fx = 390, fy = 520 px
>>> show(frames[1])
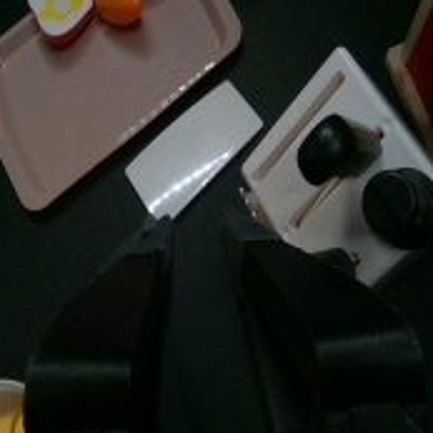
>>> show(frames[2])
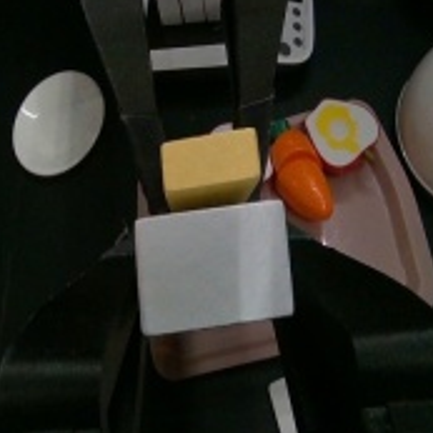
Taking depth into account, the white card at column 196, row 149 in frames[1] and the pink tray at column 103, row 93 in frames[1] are 0.098 meters apart.
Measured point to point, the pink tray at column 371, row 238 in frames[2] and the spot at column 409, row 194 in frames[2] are 0.044 meters apart.
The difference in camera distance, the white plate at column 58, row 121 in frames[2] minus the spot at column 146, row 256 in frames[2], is 0.334 meters.
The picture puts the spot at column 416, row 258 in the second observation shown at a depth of 0.329 meters.
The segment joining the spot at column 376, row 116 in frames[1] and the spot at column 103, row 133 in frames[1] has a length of 0.233 meters.
